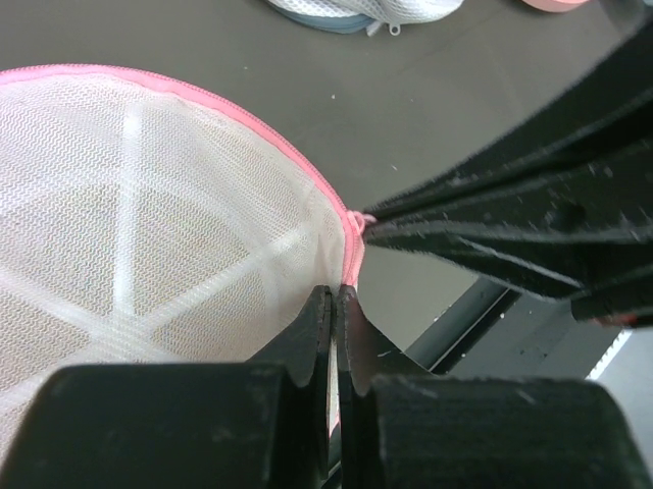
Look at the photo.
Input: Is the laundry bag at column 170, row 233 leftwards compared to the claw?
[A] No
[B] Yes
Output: B
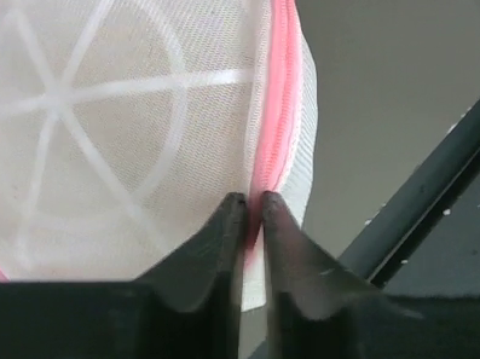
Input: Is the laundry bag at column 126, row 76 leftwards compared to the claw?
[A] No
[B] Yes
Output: B
